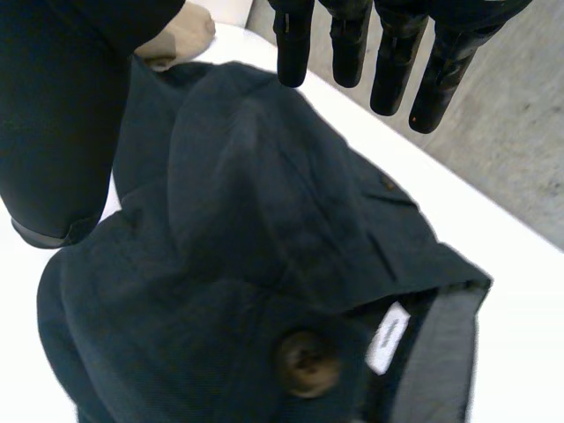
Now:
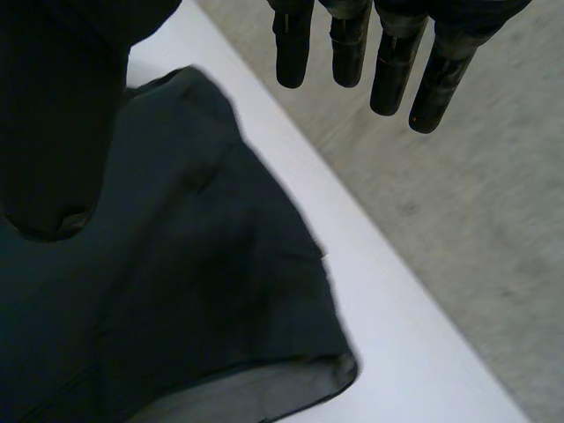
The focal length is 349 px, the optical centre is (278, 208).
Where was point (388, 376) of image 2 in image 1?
out of view
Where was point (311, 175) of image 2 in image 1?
[437, 168]
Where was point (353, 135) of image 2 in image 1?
[475, 115]
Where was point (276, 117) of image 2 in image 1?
[381, 119]
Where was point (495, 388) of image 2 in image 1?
out of view
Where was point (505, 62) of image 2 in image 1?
out of view
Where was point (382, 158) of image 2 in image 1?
[518, 131]
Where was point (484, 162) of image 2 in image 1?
out of view
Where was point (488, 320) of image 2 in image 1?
out of view
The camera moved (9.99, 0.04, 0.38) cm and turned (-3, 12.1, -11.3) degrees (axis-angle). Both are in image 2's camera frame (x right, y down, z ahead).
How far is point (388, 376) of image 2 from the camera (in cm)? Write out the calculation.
Match in image 1: out of view, so can't triangulate
Estimated depth ~ 47.3 cm
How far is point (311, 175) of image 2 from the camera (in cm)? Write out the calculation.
Match in image 1: (437, 168)
Lens distortion: small
Without the rotation = (437, 168) rotated by (3, -12.1, 11.3) degrees = (362, 176)
Parallax in x = 362 - 311 = 51 px
Pixels from centre = 362 - 278 = 84 px
Depth = (focal length * move right - pixels from centre * move ahead) / parallax = (349 * 9.99 - 84 * 0.38) / 51 = (3486.51 - 31.92) / 51 = 3454.59 / 51 = 67.7 cm
